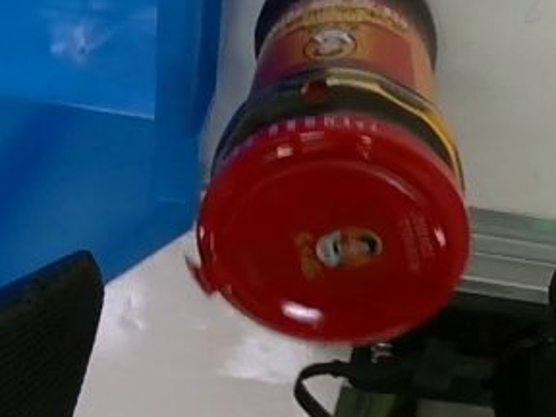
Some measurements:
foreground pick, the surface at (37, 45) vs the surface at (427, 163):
the surface at (427, 163)
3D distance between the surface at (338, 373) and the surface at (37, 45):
0.212 m
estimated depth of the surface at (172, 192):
0.277 m
